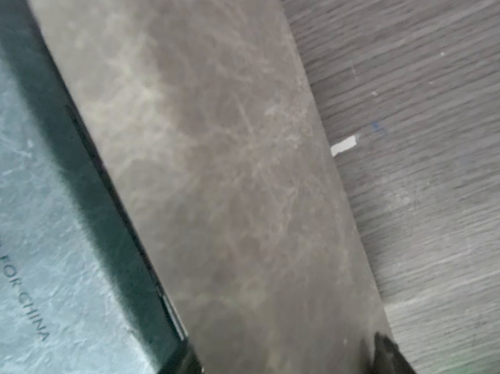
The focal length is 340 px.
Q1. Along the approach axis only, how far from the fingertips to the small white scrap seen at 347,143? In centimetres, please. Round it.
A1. 6 cm.

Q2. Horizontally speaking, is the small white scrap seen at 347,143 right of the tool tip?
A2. Yes.

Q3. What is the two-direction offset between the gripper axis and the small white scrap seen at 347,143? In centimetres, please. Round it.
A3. 2 cm right; 4 cm up.

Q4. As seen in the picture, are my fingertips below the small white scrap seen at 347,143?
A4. Yes.

